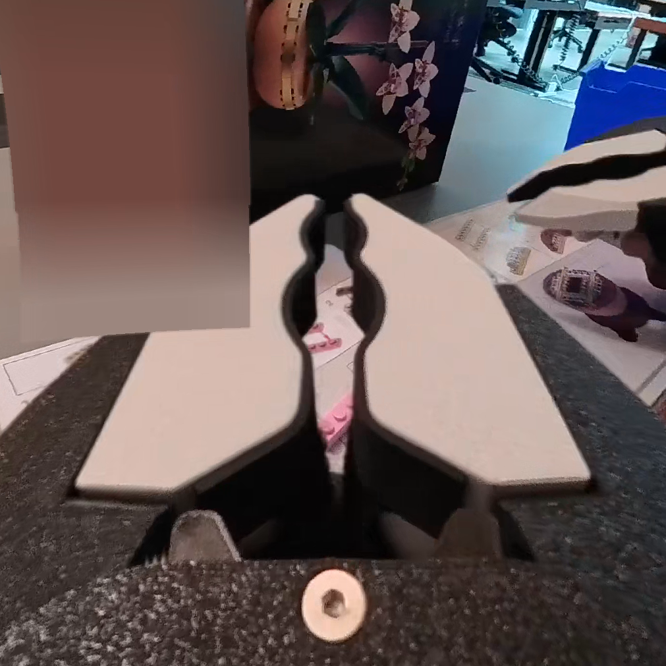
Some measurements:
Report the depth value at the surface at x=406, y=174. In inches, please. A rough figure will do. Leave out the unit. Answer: 16
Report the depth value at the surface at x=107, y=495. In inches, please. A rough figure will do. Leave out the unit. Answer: 3
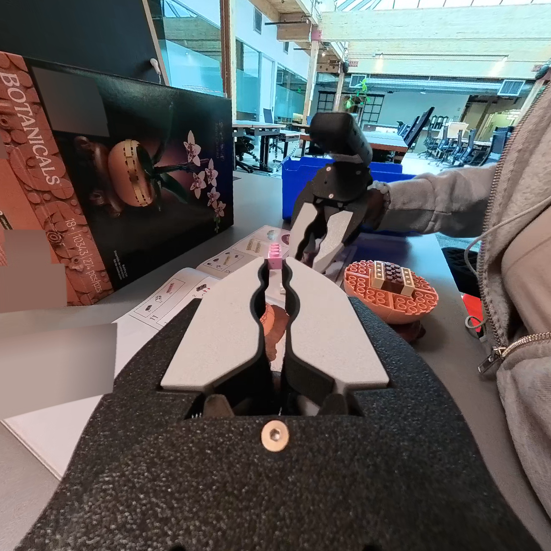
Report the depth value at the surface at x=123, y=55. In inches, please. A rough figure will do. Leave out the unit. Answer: 12
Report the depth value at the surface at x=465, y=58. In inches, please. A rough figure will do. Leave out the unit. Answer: 188
